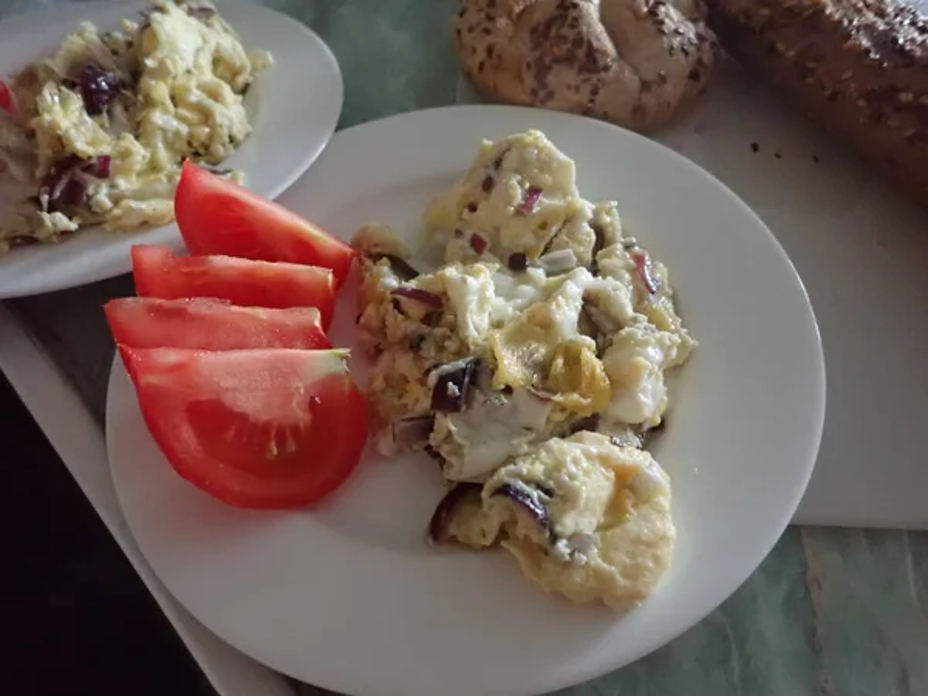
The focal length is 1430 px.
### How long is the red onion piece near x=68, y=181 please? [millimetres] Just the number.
30

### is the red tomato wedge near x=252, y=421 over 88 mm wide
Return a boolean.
false

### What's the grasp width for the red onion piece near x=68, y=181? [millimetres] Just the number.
18

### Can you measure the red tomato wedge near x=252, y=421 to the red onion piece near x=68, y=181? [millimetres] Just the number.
143

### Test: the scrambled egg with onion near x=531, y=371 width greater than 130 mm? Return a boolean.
false

